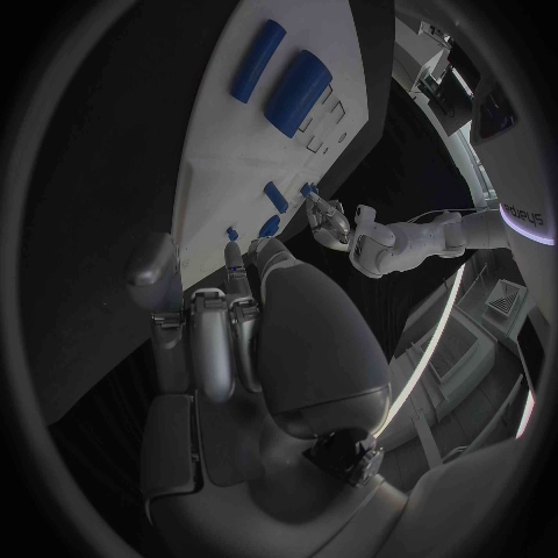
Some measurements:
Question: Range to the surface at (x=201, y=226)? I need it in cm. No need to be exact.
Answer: 15 cm

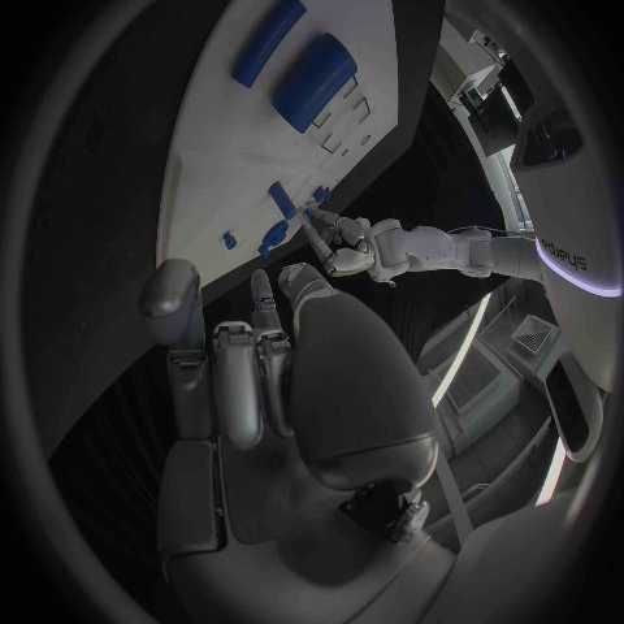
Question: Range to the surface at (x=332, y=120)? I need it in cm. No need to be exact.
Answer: 14 cm

